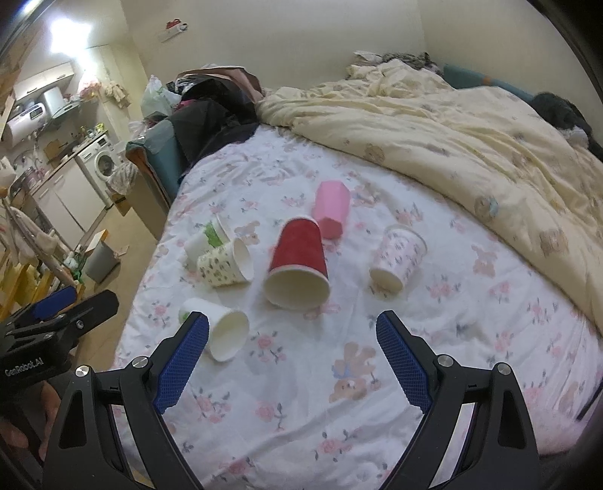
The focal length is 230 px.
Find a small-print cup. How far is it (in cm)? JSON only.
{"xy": [226, 264], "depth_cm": 32.5}
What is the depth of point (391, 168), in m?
0.471
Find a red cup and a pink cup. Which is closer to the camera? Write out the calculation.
Red cup: at (298, 264), depth ~ 27.1 cm
Pink cup: at (332, 211), depth ~ 37.8 cm
Depths: 27.1 < 37.8
Closer: red cup
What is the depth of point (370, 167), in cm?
50.6
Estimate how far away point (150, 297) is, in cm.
35.6
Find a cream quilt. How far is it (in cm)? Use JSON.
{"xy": [471, 132], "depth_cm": 43.9}
